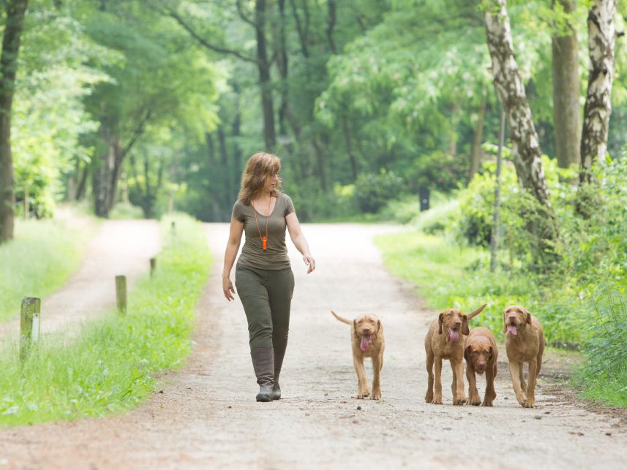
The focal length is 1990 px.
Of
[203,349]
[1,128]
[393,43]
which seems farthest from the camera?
[393,43]

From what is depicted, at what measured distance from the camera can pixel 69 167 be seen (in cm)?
7484

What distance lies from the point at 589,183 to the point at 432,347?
14509mm

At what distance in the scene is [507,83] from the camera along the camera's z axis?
33428mm

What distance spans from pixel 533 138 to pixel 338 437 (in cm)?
2089

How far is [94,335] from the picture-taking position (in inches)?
925

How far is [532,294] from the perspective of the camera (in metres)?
32.3

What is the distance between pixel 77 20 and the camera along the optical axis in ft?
196

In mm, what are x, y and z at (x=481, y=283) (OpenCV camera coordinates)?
(3114, 911, 36897)

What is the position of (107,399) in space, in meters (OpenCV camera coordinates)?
(-1.65, 1.32, 15.90)

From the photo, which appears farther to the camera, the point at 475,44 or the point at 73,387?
the point at 475,44

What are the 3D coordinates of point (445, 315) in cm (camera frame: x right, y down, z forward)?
(118, 72, 1768)

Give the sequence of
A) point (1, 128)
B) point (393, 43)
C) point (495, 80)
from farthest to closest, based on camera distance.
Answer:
point (393, 43) > point (1, 128) > point (495, 80)

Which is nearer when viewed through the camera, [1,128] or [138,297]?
[138,297]

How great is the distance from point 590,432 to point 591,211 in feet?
54.9

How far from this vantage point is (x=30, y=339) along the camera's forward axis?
18.0m

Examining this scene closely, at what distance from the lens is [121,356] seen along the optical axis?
2130 centimetres

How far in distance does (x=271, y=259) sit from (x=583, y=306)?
8985 mm

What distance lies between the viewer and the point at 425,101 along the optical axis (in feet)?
181

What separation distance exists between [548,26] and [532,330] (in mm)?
20067

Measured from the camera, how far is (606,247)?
29175 millimetres

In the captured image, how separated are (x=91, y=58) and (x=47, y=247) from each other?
689cm

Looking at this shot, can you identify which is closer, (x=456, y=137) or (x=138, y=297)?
(x=138, y=297)
